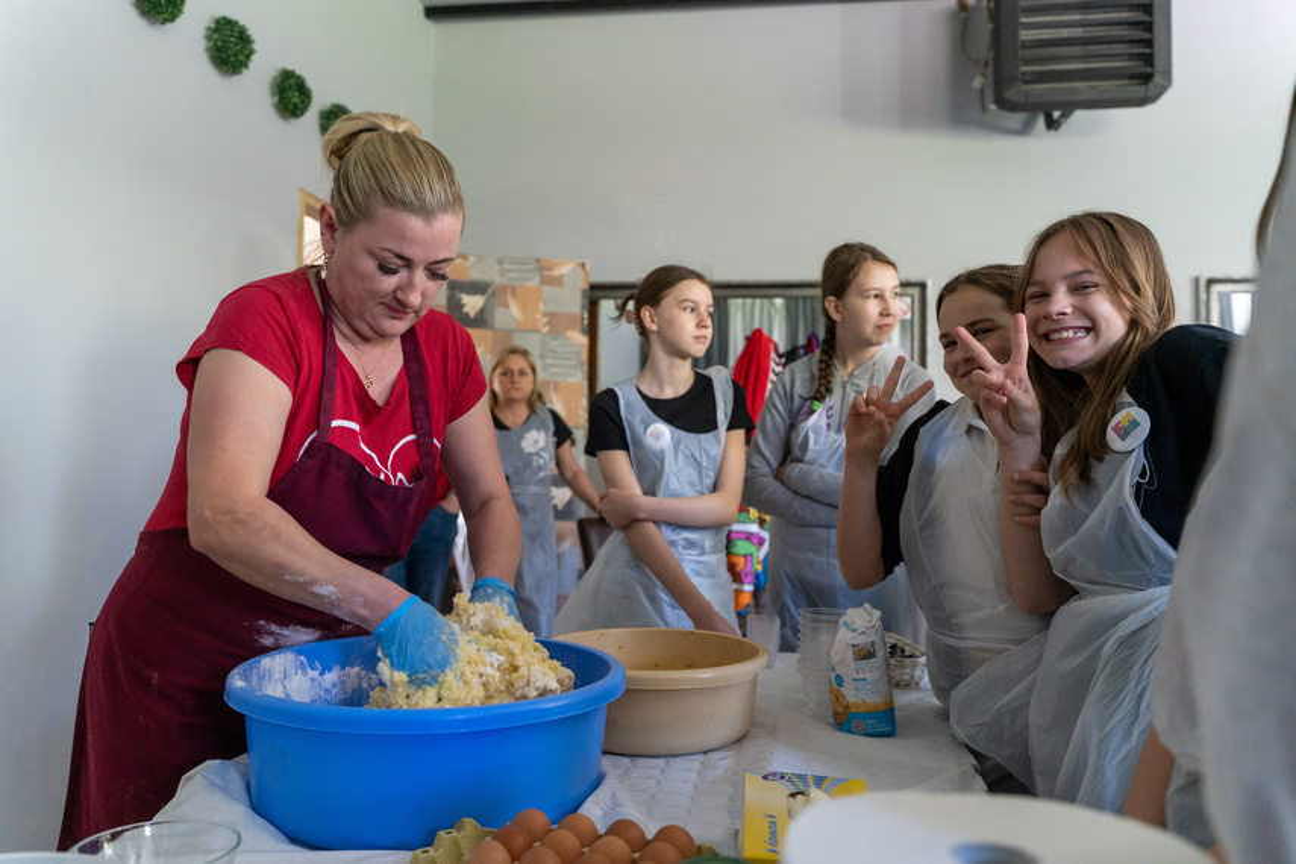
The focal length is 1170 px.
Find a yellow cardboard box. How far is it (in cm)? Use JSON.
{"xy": [782, 807], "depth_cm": 119.5}
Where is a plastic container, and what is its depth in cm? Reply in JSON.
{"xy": [410, 749], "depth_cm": 116.6}
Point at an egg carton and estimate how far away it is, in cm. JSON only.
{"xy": [473, 835], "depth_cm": 111.4}
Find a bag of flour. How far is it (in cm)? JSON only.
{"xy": [861, 675], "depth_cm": 156.4}
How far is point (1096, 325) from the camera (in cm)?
156.0
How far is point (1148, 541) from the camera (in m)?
1.382
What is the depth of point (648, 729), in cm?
146.1
